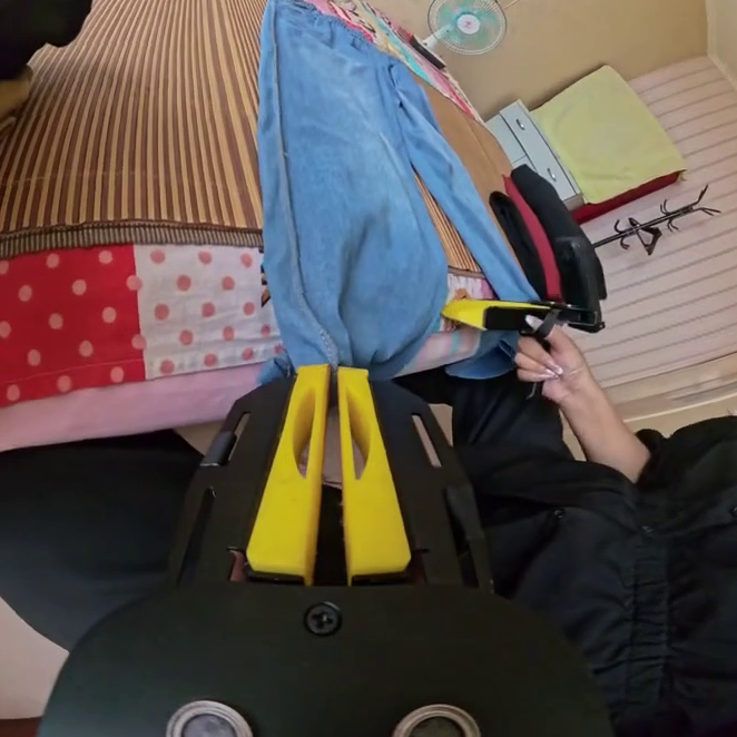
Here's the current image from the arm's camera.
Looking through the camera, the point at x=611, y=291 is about 87.3 inches away.
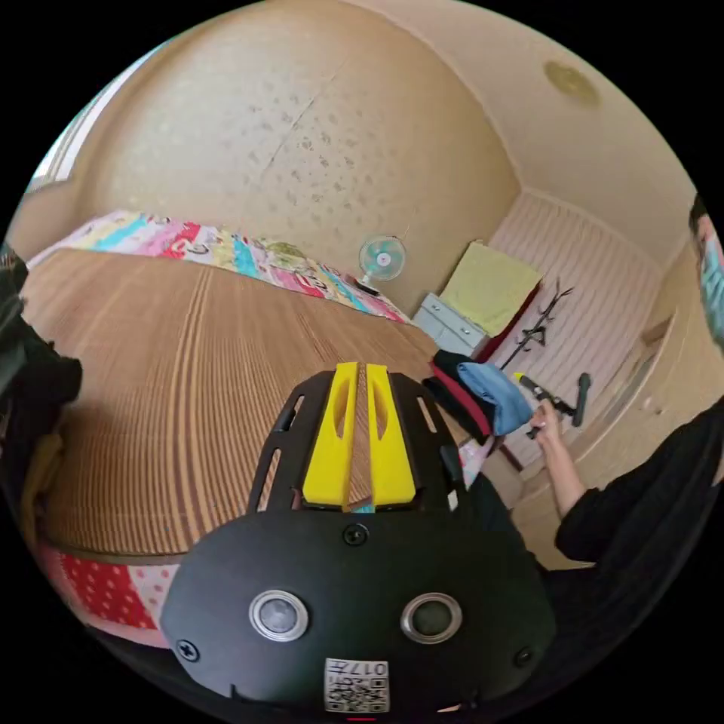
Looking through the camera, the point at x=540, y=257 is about 75.3 inches away.
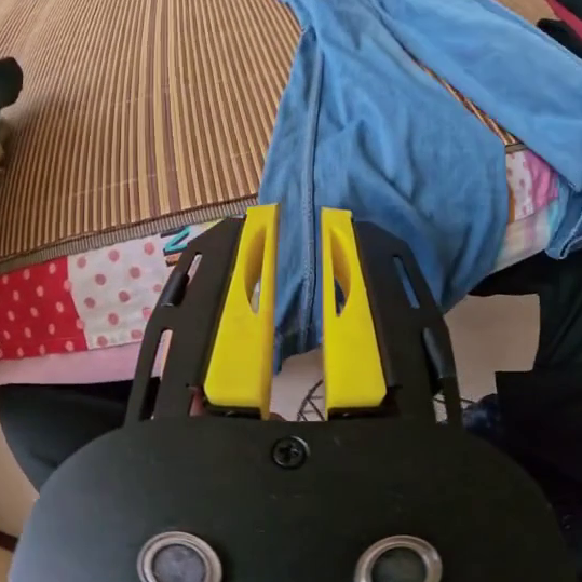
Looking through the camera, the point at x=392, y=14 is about 11.6 inches away.
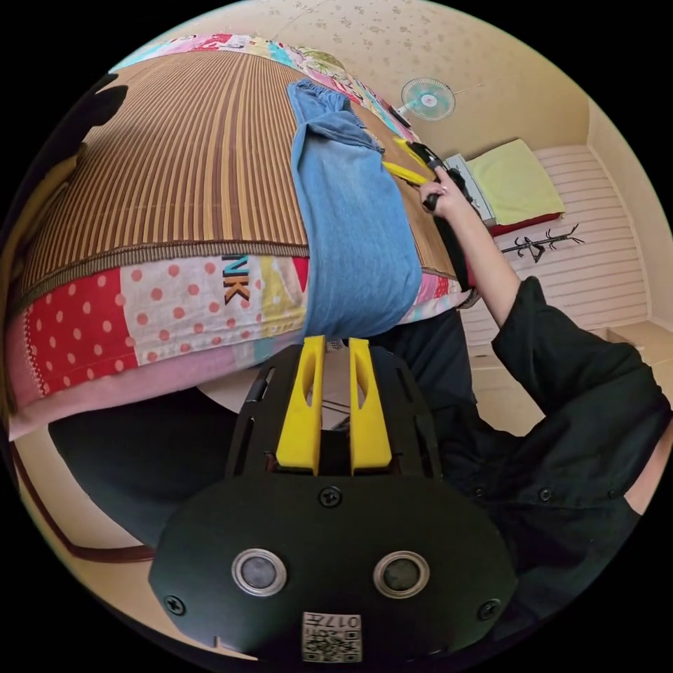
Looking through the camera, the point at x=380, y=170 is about 12.9 inches away.
